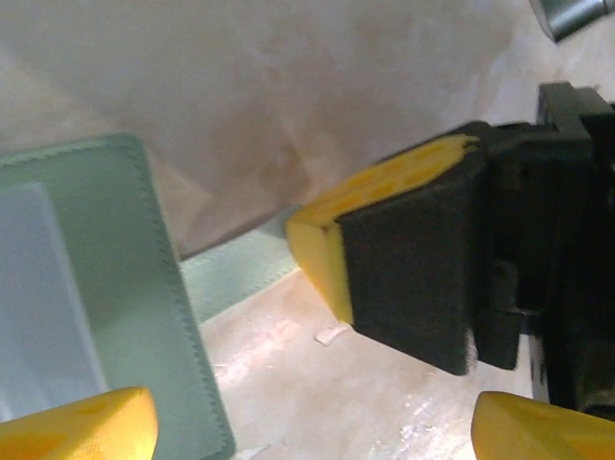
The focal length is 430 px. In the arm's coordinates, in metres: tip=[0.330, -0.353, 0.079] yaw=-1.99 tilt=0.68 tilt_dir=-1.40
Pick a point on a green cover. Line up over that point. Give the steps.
Green cover: at (97, 179)
Spot straight below the gripper: (213, 342)
Offset right in the image: about -0.033 m
Offset up in the image: about 0.053 m
Image right, in the arm's axes = (cos(yaw), sin(yaw)) = (cos(-1.99), sin(-1.99)) = (-0.407, -0.913)
Image up, in the arm's axes = (-sin(yaw), cos(yaw)) = (0.913, -0.407)
Move = offset right * image right + offset up * image up = -0.033 * (-0.407, -0.913) + 0.053 * (0.913, -0.407) = (0.062, 0.009) m
New position = tip + move = (0.330, -0.353) + (0.062, 0.009) = (0.392, -0.344) m
Distance to move = sqrt(0.062^2 + 0.009^2) = 0.063 m
Lined up to begin with (within 0.02 m)? 0.063 >= 0.02, so no
